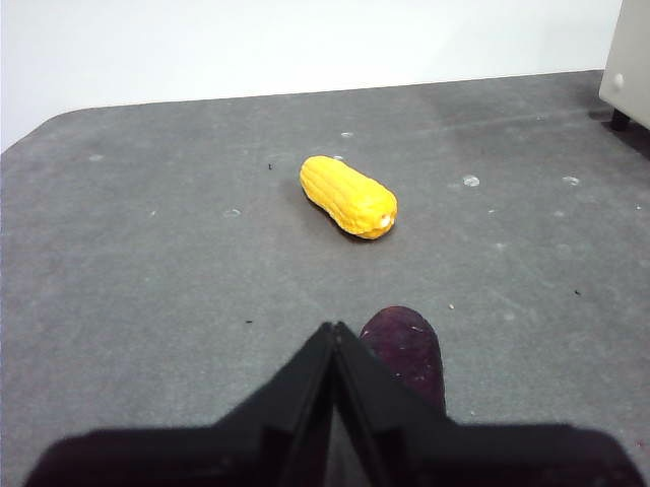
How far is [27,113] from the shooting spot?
28.12 inches

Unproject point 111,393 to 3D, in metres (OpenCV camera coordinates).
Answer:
(-0.126, 0.085, 0.265)

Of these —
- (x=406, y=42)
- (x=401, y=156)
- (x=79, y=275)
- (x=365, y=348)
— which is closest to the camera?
(x=365, y=348)

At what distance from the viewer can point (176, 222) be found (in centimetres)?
41.9

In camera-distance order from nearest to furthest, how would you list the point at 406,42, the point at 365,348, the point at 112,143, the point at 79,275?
1. the point at 365,348
2. the point at 79,275
3. the point at 112,143
4. the point at 406,42

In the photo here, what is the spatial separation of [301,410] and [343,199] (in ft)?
0.962

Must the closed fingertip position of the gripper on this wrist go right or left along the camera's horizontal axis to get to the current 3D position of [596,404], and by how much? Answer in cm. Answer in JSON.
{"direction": "right", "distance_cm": 13.6}

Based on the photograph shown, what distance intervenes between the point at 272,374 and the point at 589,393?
0.566 ft

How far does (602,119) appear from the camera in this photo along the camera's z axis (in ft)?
1.854

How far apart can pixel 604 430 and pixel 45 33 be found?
0.793 metres

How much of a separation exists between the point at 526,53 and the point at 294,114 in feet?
1.271

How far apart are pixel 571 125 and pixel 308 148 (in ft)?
1.038

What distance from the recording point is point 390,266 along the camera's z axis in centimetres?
34.7

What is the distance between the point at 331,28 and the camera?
686mm

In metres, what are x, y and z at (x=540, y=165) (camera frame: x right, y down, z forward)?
(0.212, -0.080, 0.472)

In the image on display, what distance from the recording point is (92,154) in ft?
1.853

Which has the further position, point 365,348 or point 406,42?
point 406,42

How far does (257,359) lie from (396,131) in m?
0.384

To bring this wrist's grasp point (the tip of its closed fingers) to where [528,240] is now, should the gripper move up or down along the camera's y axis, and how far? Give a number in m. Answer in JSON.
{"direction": "up", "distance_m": 0.032}

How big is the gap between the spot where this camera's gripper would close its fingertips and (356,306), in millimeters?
190

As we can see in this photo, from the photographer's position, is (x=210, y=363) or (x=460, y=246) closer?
(x=210, y=363)

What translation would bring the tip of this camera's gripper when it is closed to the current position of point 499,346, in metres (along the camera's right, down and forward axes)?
(0.098, 0.031, 0.153)

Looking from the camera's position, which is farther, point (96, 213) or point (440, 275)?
point (96, 213)

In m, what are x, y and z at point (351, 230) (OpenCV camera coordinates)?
(0.015, -0.011, 0.365)

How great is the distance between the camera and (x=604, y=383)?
0.821 feet

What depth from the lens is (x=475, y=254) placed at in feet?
1.159

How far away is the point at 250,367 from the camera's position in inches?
10.80
